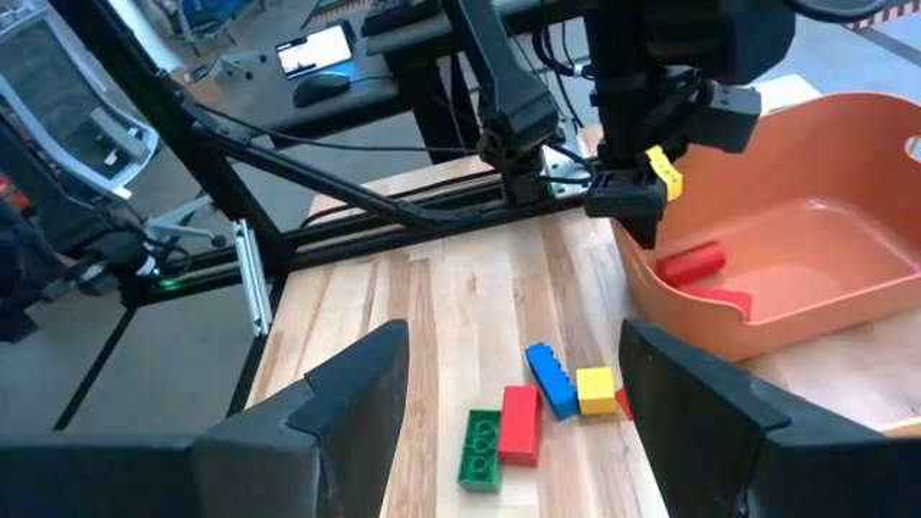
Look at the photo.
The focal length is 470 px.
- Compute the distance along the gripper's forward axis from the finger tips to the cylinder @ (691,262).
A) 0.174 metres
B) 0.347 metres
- B
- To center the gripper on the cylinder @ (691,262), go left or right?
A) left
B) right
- B
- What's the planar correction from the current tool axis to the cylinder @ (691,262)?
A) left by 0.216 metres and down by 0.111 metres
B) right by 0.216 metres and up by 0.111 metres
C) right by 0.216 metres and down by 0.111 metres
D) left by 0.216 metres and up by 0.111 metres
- C
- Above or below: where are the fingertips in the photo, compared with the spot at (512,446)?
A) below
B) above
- B
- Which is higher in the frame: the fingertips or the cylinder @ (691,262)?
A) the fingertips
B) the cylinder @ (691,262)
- B
